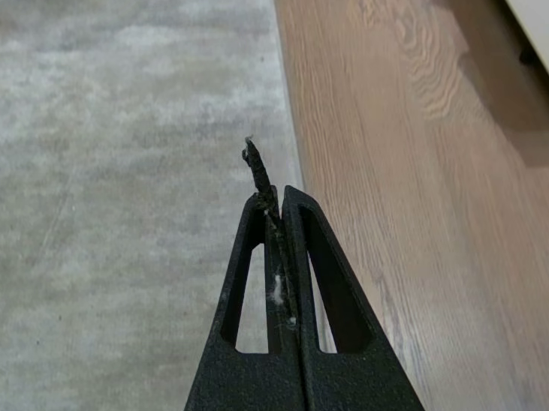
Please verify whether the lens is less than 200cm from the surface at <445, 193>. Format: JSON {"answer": true}
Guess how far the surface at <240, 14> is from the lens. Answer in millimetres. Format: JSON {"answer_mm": 1188}
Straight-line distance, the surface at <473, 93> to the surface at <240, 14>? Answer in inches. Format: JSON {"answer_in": 22.1}
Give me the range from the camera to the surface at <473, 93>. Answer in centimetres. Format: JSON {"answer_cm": 106.3}
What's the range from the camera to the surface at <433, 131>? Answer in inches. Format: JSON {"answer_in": 39.5}
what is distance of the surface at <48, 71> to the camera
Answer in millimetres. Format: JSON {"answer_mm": 1070}
